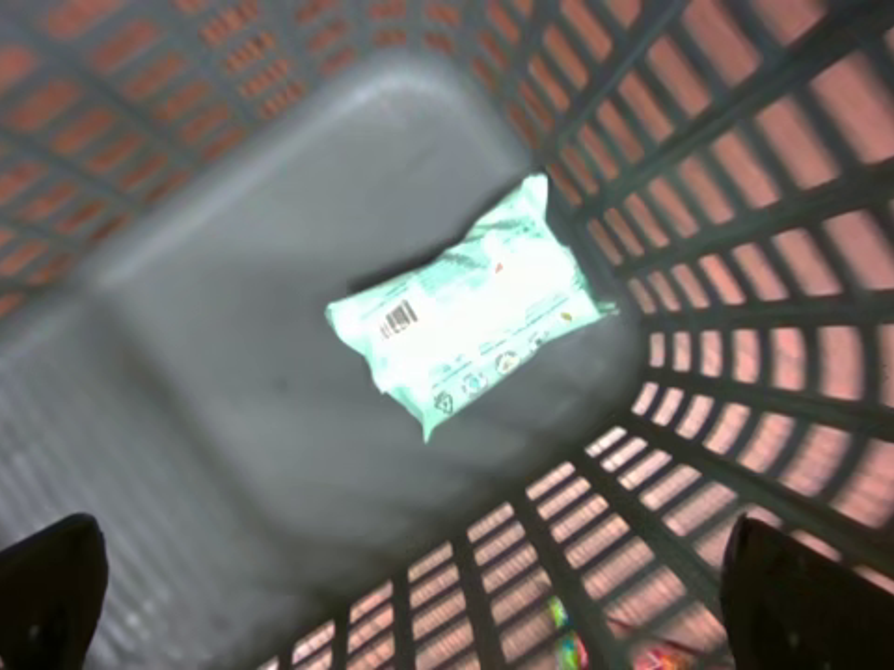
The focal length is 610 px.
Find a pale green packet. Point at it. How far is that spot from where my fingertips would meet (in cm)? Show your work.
Where the fingertips would meet: at (403, 552), depth ≈ 9.5 cm
Pale green packet: at (449, 324), depth ≈ 32.5 cm
Ahead = object depth - fingertip depth = 32.5 - 9.5 = 23.0 cm
Right of the fingertips ≈ 2.2 cm
Down from the fingertips ≈ -4.1 cm
Distance = √(ahead² + right² + down²) = √(23.0² + 2.2² + (-4.1)²) = 23.5 cm
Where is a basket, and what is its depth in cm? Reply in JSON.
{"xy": [118, 174], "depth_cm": 28.9}
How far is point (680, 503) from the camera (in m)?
0.228
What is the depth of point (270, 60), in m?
0.290
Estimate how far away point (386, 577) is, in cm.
32.7
